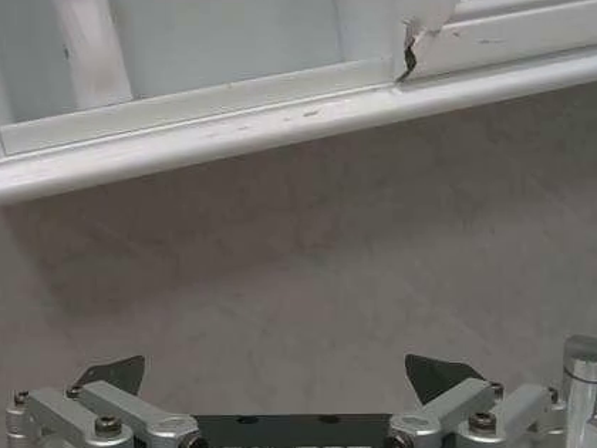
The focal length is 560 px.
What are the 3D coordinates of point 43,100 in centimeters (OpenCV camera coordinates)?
(-20.3, -9.8, 43.0)

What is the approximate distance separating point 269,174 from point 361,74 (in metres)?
0.13

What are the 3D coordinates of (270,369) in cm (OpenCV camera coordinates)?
(-2.8, 14.3, 54.8)

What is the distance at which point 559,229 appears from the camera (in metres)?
0.62

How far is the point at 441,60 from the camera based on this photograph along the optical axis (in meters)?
0.42

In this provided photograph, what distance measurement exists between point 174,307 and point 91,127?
19.5cm

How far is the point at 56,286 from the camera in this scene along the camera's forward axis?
1.557ft

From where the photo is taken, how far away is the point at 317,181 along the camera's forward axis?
20.68 inches

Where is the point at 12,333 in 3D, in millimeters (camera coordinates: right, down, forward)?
(-254, 97, 472)

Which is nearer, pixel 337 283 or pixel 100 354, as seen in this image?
pixel 100 354

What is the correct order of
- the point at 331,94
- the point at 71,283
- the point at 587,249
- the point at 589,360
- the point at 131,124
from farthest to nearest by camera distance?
the point at 587,249
the point at 589,360
the point at 71,283
the point at 331,94
the point at 131,124

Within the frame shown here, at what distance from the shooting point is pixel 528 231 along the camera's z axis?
1.998 feet

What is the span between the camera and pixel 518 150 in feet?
1.93

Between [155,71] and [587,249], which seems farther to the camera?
[587,249]

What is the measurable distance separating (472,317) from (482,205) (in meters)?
0.12

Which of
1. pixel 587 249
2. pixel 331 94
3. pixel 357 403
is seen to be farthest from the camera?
pixel 587 249

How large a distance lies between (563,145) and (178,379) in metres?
0.46

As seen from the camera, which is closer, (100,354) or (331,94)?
(331,94)

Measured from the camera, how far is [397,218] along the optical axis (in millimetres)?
559

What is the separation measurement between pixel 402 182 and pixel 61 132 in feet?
1.04

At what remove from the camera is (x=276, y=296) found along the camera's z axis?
0.54 meters

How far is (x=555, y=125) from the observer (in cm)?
59.6

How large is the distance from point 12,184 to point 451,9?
0.33 metres
